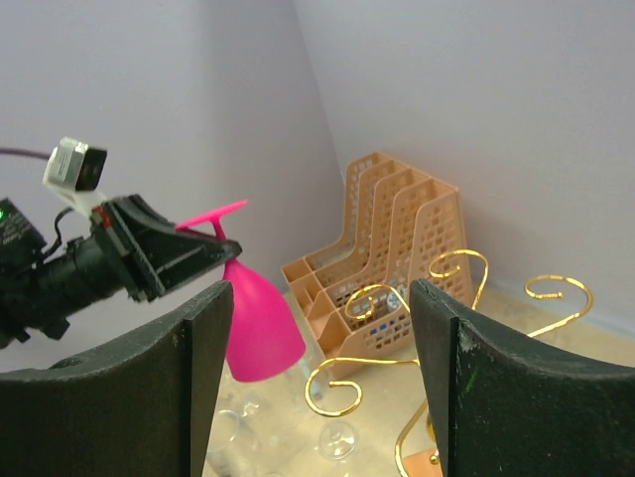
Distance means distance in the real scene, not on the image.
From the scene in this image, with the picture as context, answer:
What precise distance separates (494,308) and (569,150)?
33.4 cm

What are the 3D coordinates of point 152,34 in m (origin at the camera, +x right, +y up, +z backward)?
(-0.341, 0.415, -0.765)

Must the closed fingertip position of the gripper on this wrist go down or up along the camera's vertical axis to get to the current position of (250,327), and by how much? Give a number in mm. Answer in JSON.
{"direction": "down", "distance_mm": 65}

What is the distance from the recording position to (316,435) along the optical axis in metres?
0.662

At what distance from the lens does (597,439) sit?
52 mm

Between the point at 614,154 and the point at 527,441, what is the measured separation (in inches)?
24.64

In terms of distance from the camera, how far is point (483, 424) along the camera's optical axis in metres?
0.080

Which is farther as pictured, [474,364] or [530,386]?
[474,364]

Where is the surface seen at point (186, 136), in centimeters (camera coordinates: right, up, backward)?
(-30.2, 23.4, -84.9)

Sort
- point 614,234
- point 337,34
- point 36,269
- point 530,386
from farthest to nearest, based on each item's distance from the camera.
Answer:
point 337,34, point 614,234, point 36,269, point 530,386

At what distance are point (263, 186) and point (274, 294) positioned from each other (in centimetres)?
61.6

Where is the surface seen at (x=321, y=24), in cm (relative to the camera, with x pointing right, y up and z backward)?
(-0.5, 48.3, -85.2)

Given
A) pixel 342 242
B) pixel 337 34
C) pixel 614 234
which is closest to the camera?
pixel 614 234

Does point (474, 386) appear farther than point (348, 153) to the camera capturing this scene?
No

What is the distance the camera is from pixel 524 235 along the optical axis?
0.731 meters

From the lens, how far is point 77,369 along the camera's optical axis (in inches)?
2.47

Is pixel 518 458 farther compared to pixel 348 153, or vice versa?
pixel 348 153

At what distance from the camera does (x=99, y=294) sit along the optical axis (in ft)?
1.203

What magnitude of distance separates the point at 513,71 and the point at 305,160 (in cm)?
55.1

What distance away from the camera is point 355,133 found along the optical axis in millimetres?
967

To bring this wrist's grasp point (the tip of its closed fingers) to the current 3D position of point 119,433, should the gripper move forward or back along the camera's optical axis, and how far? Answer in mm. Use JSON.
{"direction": "back", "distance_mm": 83}

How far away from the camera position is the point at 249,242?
994mm

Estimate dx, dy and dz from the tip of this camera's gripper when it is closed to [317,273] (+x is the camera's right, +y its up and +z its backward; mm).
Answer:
(-16, -54, -769)

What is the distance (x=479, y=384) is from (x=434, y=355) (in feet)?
0.108

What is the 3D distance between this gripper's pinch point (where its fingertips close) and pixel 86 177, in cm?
29.8

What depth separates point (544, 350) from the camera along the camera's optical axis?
0.262 ft

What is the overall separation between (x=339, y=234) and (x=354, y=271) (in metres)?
0.227
